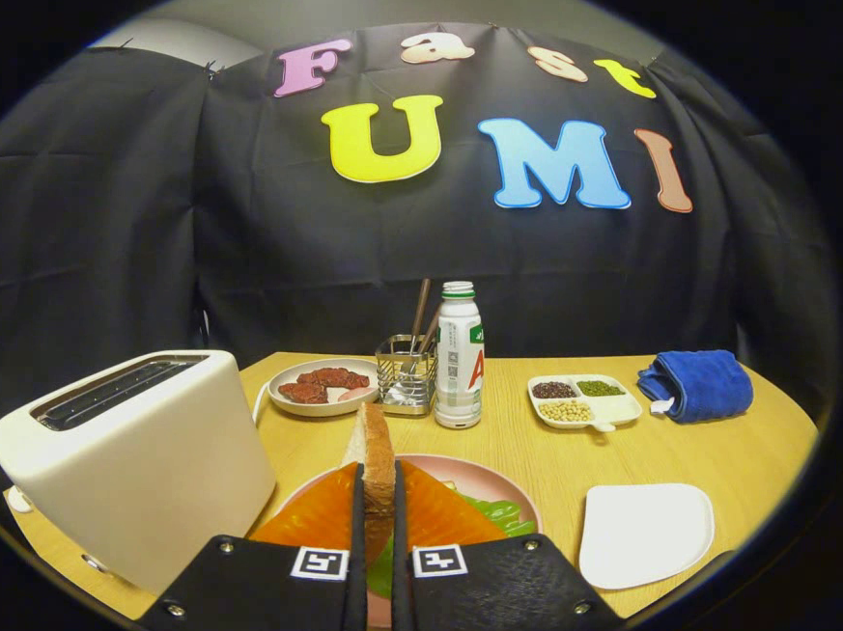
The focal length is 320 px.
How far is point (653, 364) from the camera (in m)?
0.38
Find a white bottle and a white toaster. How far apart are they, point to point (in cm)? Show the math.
White bottle: at (460, 357), depth ≈ 35.9 cm
White toaster: at (141, 453), depth ≈ 12.1 cm
Offset across the image ≈ 22.3 cm
Depth offset = 35.9 − 12.1 = 23.8 cm
Distance = √(offset across the image² + depth offset²) = √(22.3² + 23.8²) = 32.6 cm
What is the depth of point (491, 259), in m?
0.65
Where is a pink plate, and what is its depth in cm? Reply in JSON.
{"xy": [498, 482], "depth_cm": 23.8}
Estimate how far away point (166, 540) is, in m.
0.11
